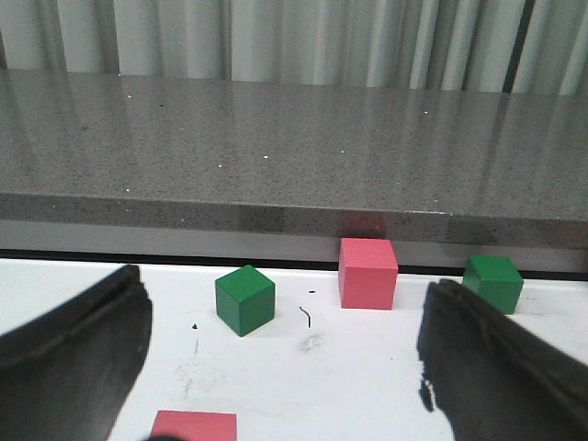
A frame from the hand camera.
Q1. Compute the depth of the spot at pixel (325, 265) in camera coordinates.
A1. 59.5 centimeters.

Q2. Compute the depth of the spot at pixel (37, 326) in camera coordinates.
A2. 7.7 centimeters.

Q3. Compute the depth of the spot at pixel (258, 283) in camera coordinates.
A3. 48.2 centimeters.

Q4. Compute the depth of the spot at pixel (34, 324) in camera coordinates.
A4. 7.7 centimeters.

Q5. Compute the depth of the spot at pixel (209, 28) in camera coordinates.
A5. 107.1 centimeters.

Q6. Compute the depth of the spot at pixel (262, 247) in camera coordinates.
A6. 57.8 centimeters.

